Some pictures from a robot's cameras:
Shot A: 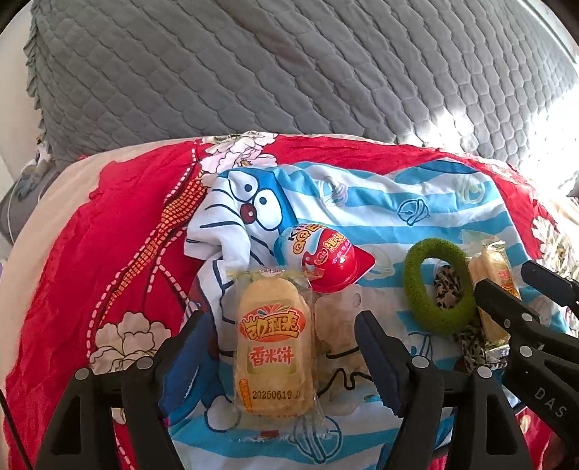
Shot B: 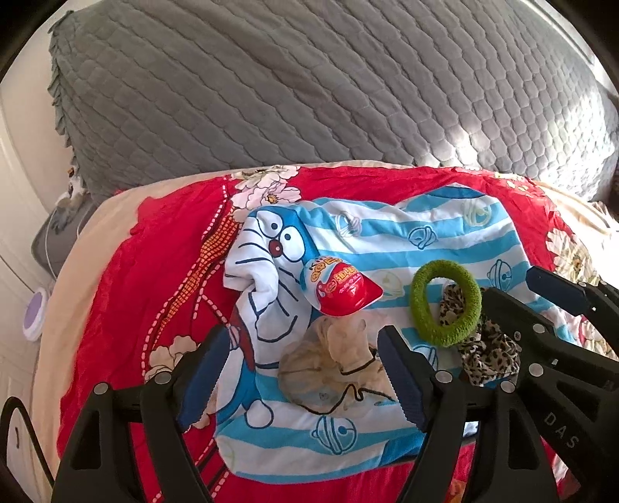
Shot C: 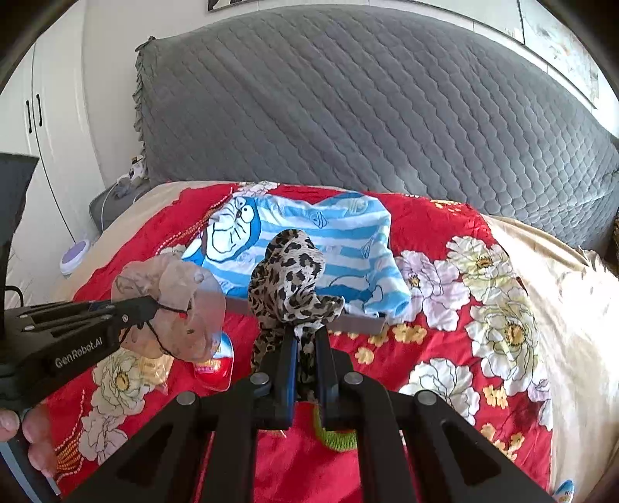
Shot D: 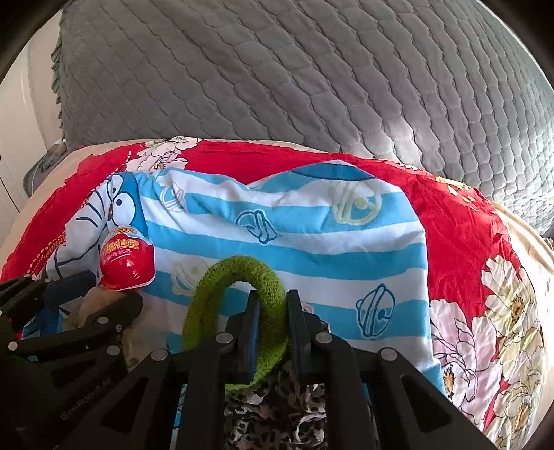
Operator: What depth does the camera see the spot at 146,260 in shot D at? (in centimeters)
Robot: 13.1 centimeters
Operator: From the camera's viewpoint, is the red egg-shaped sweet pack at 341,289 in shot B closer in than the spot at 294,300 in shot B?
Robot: yes
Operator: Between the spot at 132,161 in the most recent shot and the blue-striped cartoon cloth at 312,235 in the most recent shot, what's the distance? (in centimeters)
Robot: 27.8 centimeters
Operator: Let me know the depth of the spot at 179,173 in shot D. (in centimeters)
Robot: 17.2 centimeters
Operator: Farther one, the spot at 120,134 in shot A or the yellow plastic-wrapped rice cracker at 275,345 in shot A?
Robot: the spot at 120,134 in shot A
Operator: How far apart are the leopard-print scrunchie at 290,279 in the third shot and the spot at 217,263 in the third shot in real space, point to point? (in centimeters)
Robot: 29.3 centimeters
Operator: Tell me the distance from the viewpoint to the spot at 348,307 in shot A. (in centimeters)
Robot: 12.7 centimeters
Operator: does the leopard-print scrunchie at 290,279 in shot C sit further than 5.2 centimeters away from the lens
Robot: yes
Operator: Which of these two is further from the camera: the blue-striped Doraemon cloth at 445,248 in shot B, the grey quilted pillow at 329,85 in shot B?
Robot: the grey quilted pillow
